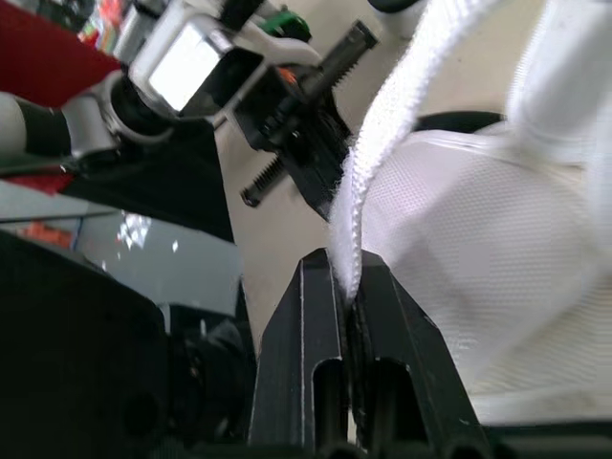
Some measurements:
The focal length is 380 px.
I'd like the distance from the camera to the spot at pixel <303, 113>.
Around 19.2 centimetres
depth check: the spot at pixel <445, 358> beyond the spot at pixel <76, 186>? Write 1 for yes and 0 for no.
0
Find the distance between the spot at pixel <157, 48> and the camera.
Around 14.7 centimetres
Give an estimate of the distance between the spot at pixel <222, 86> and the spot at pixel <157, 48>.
Around 3.0 centimetres
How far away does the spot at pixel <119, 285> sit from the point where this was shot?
Around 29.1 centimetres
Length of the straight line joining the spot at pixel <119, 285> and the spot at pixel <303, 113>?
Around 20.5 centimetres
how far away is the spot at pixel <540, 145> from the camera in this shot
Around 12.8 centimetres
